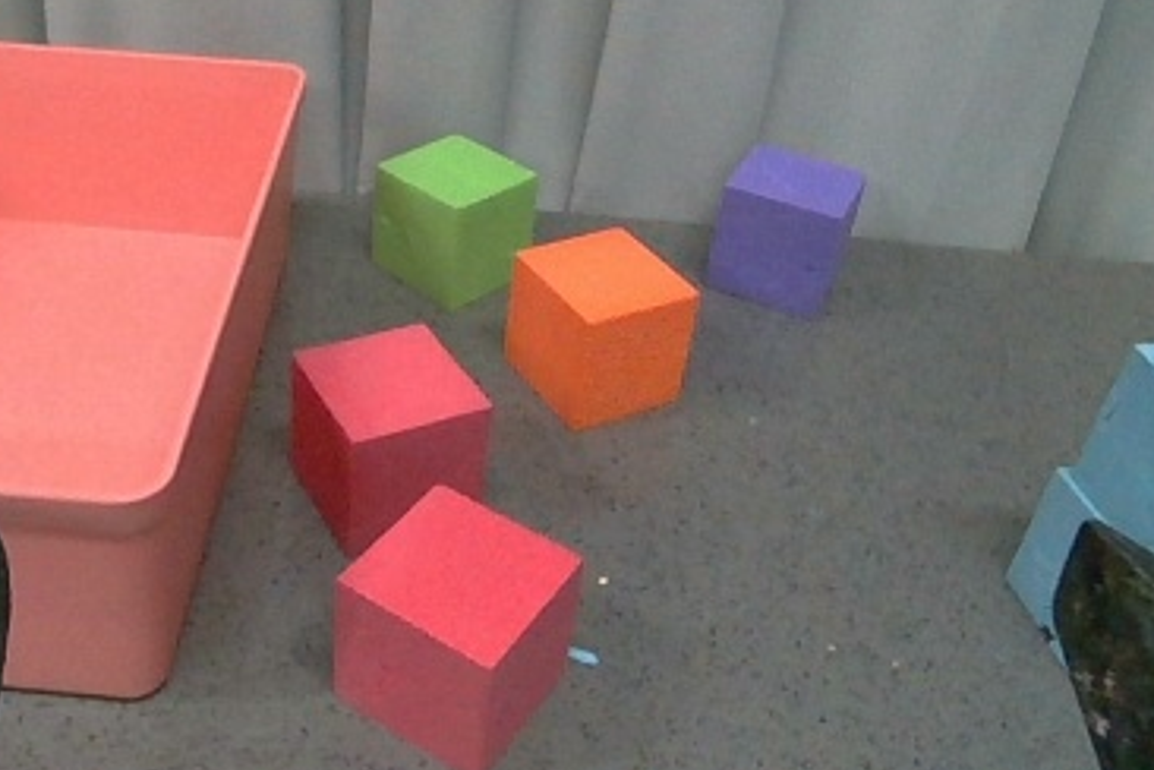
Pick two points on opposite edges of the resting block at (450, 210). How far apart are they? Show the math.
True span ~ 8.1 cm
Edges: (412, 282), (485, 146)
Span in pixels = sqrt((485 - 412)**2 + (282 - 146)**2) = 154 px
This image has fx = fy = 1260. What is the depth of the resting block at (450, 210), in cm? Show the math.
Depth = focal length * true span / span in pixels = 1260 * 8.1 / 154 = 66.3 cm
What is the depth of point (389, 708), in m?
0.420
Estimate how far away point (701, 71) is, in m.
0.690
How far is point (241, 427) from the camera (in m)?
0.559
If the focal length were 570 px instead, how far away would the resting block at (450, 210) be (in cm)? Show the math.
Depth = focal length * true span / span in pixels = 570 * 8.1 / 154 = 30.0 cm
